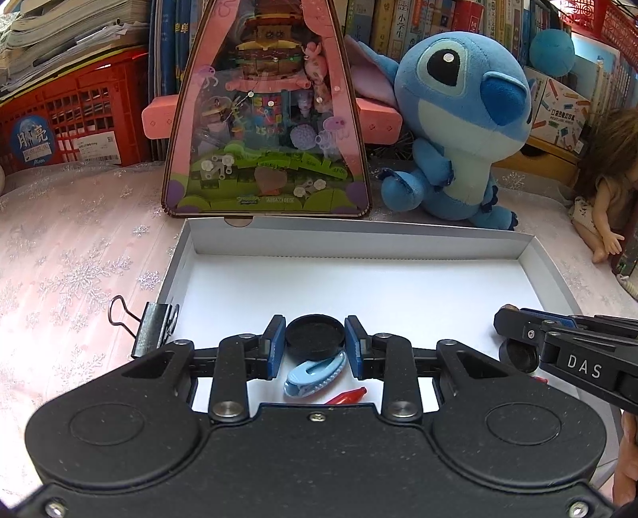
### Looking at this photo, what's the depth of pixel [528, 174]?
13.3 inches

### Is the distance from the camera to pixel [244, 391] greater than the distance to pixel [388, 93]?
no

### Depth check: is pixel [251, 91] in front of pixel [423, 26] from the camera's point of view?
yes

